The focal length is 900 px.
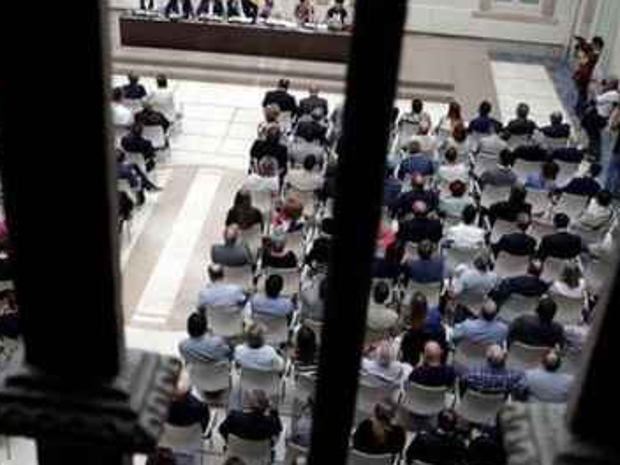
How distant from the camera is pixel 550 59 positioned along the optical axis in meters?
19.2

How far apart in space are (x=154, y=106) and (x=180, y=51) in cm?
440

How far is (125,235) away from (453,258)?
3971 mm

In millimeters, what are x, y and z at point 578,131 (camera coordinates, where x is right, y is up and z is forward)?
(4427, 1683, 15437)

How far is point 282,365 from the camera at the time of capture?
7.50 m

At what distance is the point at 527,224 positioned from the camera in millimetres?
9636

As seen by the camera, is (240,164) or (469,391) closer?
(469,391)

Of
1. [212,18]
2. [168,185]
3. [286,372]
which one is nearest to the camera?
[286,372]

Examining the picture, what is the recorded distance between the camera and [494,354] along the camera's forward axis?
7.15m

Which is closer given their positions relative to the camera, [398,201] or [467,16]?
[398,201]

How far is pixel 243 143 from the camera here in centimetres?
1402

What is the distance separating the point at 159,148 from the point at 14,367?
11736 mm

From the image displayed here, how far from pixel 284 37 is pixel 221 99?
2197 mm

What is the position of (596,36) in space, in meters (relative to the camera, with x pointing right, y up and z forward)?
(5.40, 3.73, 17.70)

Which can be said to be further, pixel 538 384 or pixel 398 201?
pixel 398 201

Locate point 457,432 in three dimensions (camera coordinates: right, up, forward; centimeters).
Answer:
(113, -155, 714)

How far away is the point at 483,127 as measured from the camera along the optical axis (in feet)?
41.7

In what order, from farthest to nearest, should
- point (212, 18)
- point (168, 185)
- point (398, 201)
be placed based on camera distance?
point (212, 18), point (168, 185), point (398, 201)

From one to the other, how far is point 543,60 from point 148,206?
10.5 m

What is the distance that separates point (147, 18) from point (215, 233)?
308 inches

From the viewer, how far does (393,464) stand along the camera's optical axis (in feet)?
22.7

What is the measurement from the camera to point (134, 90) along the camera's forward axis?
13530 millimetres

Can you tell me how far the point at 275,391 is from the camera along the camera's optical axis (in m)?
7.74
